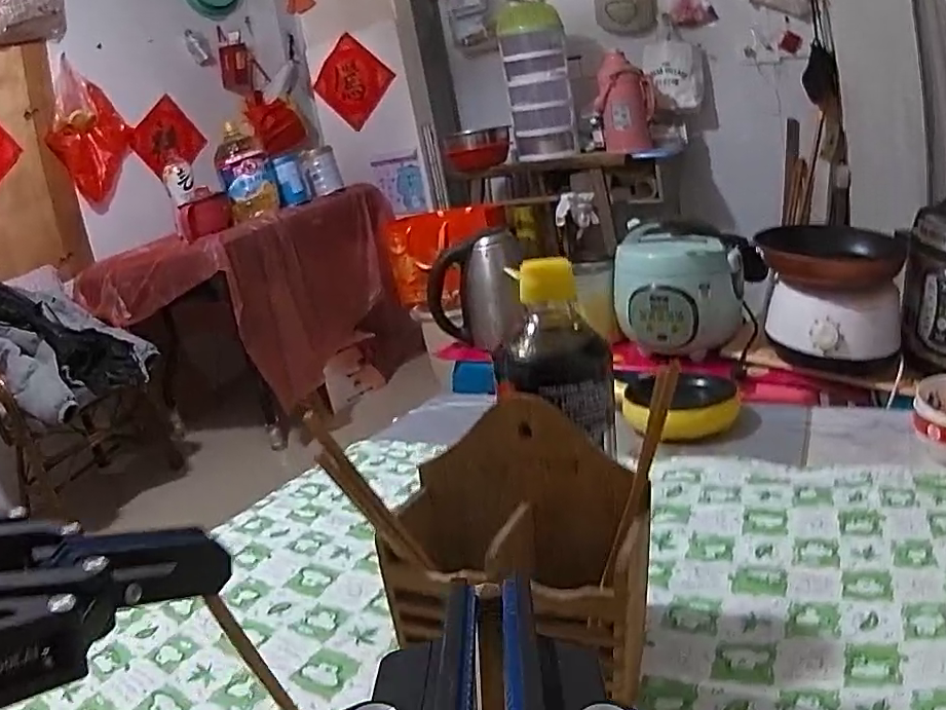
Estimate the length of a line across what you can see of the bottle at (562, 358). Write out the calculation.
Actual size ≈ 6.6 cm
Edge pixels: (498, 362), (610, 356)
Size in the image = √((610 - 498)² + (362 - 356)²) = 112 px
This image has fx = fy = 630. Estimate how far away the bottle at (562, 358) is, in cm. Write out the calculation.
Depth = focal length × actual size / size in the image = 630 × 6.6 / 112 = 37.1 cm
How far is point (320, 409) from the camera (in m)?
2.22
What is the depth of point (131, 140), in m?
2.19
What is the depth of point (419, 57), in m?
2.26
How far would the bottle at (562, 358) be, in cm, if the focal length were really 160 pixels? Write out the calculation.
Depth = focal length × actual size / size in the image = 160 × 6.6 / 112 = 9.4 cm
